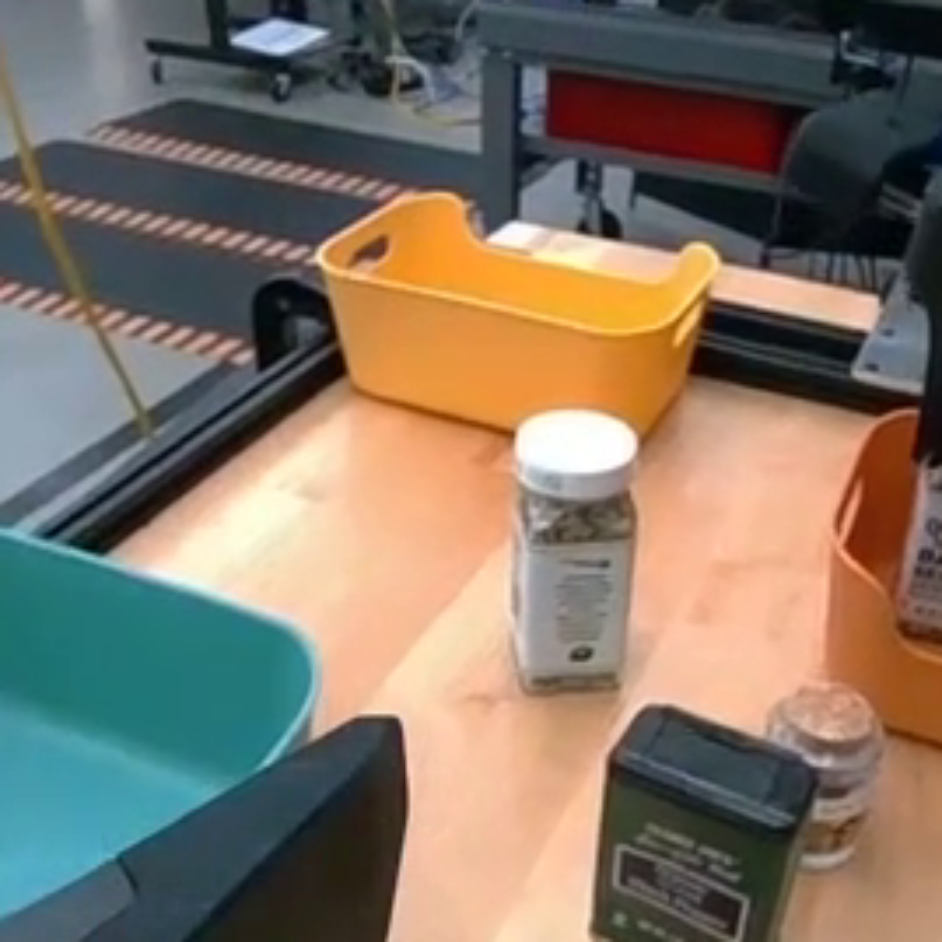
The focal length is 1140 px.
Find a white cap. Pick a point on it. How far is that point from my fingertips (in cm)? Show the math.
Where the fingertips would meet: at (688, 780), depth ≈ 11.0 cm
White cap: at (569, 446), depth ≈ 41.1 cm
Forward = object depth - fingertip depth = 41.1 - 11.0 = 30.1 cm
Right of the fingertips ≈ -1.5 cm
Down from the fingertips ≈ -6.8 cm
Total distance = √(forward² + right² + down²) = √(30.1² + (-1.5)² + (-6.8)²) = 30.9 cm
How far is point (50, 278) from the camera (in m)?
2.742
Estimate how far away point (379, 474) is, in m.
0.586
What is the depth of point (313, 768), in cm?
9.1
